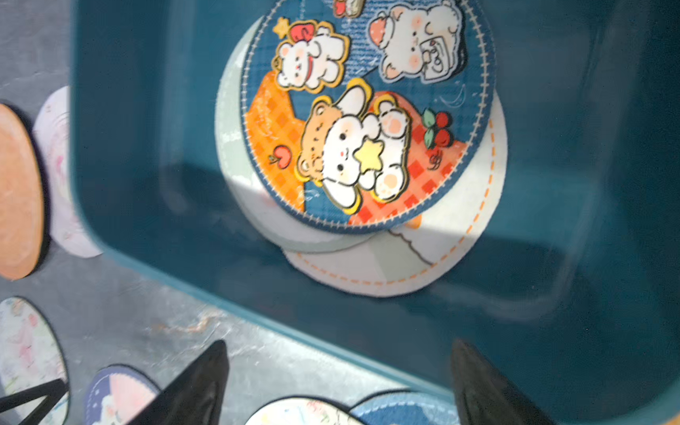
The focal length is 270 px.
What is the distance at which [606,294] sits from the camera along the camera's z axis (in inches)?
5.60

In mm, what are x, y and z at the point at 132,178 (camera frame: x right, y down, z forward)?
(-172, -27, 217)

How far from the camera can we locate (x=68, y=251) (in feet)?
1.021

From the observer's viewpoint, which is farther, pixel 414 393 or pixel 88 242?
pixel 88 242

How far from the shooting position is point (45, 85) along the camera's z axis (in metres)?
0.293

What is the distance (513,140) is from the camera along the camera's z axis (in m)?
0.163

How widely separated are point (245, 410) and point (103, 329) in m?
0.198

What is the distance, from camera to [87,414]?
0.334 metres

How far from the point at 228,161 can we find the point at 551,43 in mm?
232

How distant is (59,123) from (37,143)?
5.0cm

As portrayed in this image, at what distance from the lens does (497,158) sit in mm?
165

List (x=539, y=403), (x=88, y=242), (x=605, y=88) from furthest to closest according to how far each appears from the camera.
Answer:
(x=88, y=242) > (x=605, y=88) > (x=539, y=403)

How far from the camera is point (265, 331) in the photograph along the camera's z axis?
0.233 meters

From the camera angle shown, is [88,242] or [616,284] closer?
[616,284]

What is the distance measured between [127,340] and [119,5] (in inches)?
11.80

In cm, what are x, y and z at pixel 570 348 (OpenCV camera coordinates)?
(12.1, 6.7, 14.3)

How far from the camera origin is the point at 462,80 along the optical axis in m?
0.162

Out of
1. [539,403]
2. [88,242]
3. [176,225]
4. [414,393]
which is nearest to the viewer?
[539,403]

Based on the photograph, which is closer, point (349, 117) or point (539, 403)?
point (539, 403)

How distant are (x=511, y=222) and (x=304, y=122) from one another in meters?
0.150

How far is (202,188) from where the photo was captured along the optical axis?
9.32 inches

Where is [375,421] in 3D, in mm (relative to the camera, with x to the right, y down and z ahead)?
(27, 151, 209)

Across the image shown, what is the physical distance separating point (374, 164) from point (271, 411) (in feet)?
0.726
